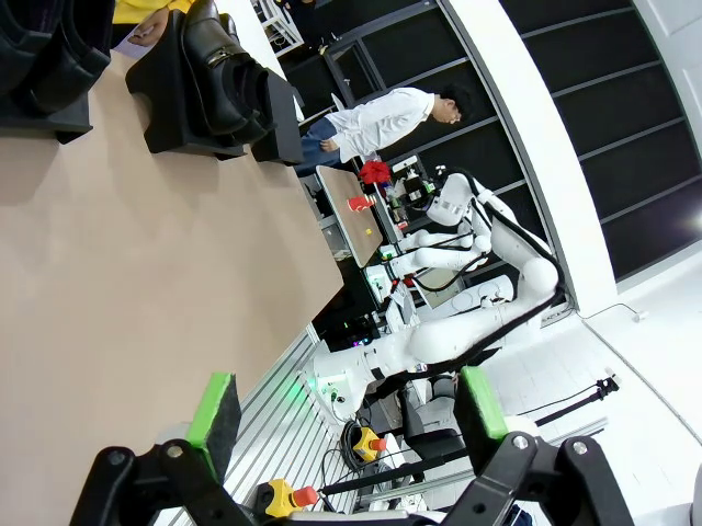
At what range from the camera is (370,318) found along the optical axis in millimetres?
2323

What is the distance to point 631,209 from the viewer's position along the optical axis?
351.1 cm

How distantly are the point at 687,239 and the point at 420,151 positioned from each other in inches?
131.37

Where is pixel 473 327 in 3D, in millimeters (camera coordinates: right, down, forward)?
(311, 147, 968)

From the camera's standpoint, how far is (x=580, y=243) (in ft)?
12.05

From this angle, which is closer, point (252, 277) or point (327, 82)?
point (252, 277)

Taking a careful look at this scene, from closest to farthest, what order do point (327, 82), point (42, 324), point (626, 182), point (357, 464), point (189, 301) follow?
1. point (42, 324)
2. point (189, 301)
3. point (357, 464)
4. point (626, 182)
5. point (327, 82)

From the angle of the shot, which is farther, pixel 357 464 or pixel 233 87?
pixel 357 464

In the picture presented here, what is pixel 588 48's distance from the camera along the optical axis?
3198 millimetres

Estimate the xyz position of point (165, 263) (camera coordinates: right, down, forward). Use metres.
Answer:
(-0.246, -0.007, 0.489)

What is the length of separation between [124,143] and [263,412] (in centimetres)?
59.0

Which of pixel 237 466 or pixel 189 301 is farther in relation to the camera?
pixel 237 466

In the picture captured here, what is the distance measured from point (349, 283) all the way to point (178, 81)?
168.0 cm

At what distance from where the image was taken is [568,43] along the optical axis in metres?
3.24

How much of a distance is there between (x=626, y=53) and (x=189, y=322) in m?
4.78

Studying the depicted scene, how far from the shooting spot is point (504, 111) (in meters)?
3.70

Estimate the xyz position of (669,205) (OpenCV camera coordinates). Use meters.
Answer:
(3.567, -0.711, 3.386)

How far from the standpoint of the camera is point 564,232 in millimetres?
3690

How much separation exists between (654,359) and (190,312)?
3334 millimetres

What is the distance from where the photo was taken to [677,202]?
3.35 metres

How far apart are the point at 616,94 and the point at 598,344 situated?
8.532 ft

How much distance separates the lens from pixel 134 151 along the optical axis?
0.50 metres

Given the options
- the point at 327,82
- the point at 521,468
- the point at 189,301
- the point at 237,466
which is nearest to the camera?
the point at 521,468
